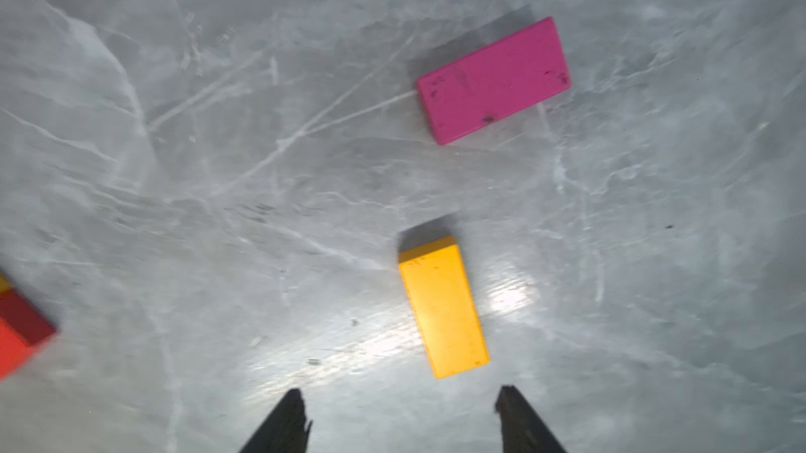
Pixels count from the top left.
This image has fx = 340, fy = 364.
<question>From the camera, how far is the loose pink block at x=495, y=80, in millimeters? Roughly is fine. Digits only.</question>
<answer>144</answer>
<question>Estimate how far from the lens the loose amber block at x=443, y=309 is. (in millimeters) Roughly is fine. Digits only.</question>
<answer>163</answer>
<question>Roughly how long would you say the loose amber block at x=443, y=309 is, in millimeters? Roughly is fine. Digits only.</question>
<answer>62</answer>
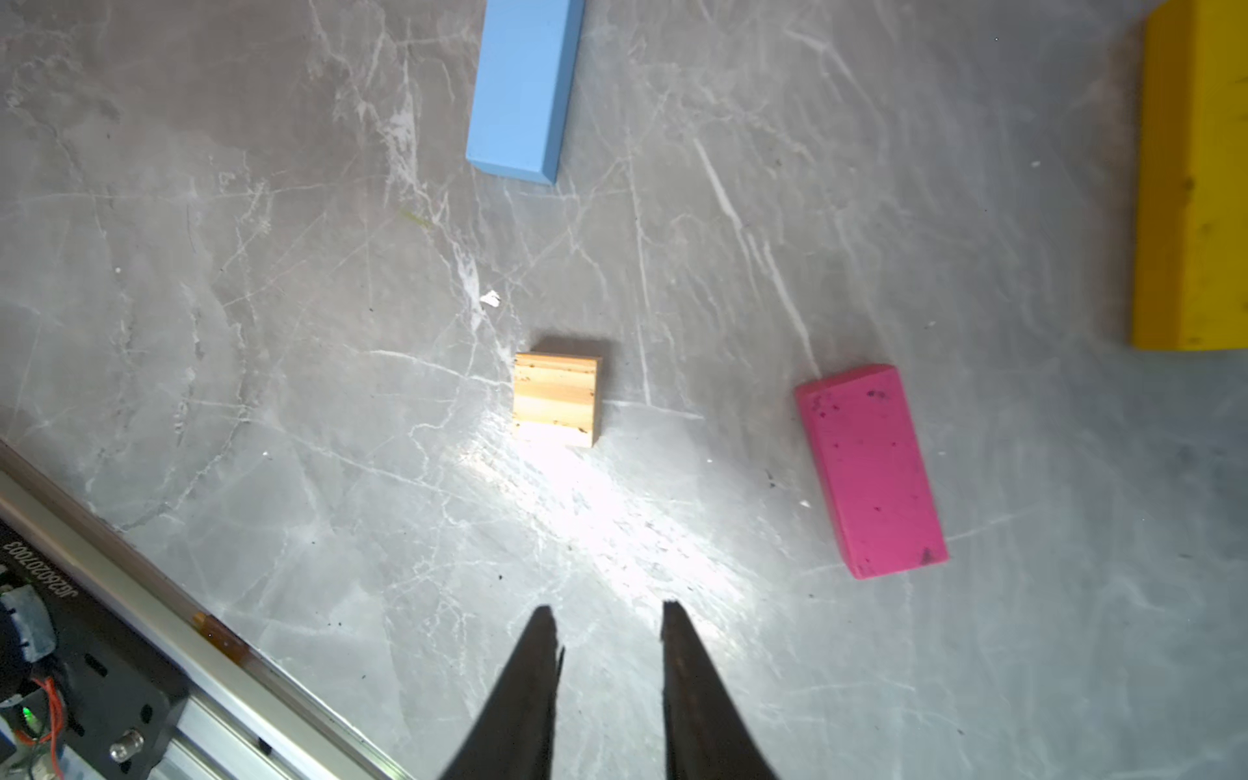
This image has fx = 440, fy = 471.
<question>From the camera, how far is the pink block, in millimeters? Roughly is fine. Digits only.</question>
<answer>137</answer>
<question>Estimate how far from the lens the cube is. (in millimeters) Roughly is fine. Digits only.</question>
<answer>154</answer>
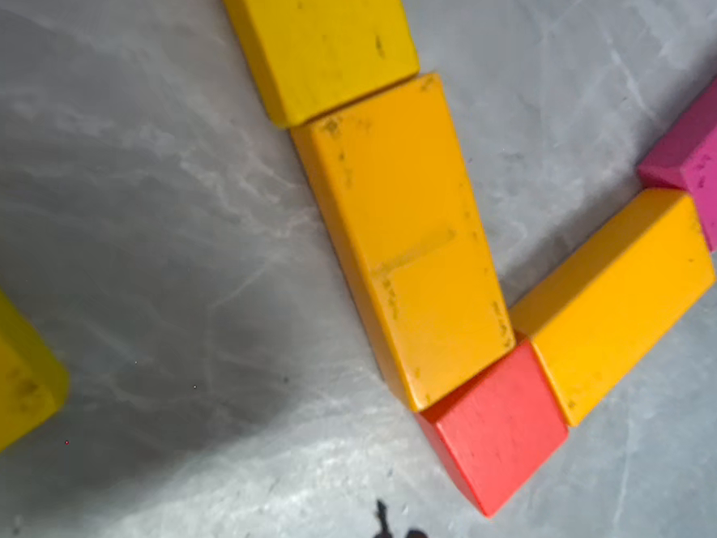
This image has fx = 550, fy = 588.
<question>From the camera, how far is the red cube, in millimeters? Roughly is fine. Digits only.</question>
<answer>128</answer>
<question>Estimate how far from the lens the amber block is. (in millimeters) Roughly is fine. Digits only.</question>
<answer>110</answer>
